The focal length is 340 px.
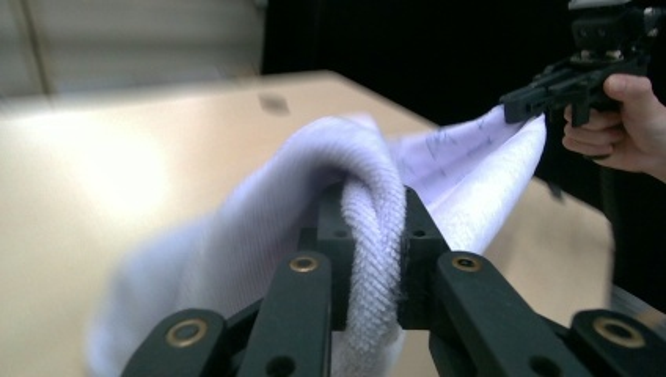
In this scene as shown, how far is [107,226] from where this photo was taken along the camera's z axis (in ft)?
0.962

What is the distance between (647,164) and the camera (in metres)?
0.347

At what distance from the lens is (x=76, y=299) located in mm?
238

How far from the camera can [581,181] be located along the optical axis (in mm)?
1134

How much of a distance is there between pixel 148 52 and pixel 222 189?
55.84 inches

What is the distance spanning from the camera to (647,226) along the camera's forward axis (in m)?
1.083

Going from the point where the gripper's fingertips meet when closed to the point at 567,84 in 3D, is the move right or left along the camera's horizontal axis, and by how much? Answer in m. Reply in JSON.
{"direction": "right", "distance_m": 0.202}

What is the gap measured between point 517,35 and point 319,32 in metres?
0.800

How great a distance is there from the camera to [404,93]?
137.7cm

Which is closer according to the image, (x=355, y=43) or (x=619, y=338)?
(x=619, y=338)

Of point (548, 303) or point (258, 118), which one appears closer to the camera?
point (548, 303)

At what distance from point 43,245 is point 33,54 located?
4.282 ft

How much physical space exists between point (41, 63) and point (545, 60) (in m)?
1.701

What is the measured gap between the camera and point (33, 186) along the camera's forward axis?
0.310 meters

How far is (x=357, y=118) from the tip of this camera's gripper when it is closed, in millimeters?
526

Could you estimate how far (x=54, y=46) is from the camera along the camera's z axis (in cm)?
119.4

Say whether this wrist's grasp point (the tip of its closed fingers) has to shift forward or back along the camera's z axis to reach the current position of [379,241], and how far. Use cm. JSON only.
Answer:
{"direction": "back", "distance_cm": 3.2}

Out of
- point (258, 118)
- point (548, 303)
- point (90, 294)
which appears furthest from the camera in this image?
point (258, 118)

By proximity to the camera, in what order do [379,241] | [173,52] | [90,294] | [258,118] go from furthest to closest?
[173,52]
[258,118]
[90,294]
[379,241]

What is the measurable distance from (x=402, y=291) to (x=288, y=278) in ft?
0.097

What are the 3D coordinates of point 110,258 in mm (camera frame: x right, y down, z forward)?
(-178, 56, 270)

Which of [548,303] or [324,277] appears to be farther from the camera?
[548,303]

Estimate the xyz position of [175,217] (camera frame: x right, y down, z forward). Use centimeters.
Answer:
(-15.0, 2.7, 32.2)

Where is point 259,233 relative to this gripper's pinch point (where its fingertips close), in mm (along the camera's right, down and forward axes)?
(-34, 7, 1)

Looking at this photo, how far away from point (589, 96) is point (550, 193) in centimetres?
31.1

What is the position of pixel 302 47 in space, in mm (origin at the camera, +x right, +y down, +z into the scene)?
(-138, -628, 1516)

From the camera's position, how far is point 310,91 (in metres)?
0.675
